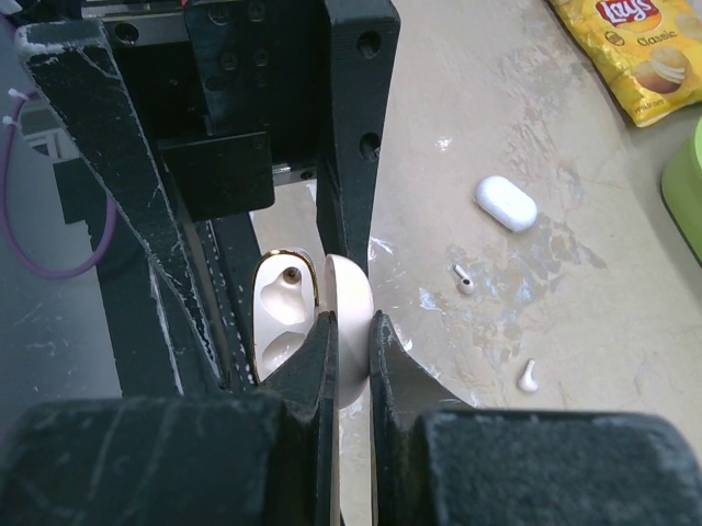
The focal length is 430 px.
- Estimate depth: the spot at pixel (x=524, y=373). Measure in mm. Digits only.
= 410
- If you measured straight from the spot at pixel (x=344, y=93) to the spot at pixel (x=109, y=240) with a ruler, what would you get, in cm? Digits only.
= 32.5
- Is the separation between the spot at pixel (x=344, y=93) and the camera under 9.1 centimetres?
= Nope
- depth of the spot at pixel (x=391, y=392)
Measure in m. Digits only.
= 0.079
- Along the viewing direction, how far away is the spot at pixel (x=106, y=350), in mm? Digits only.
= 385
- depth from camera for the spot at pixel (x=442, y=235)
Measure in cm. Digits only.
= 44.5
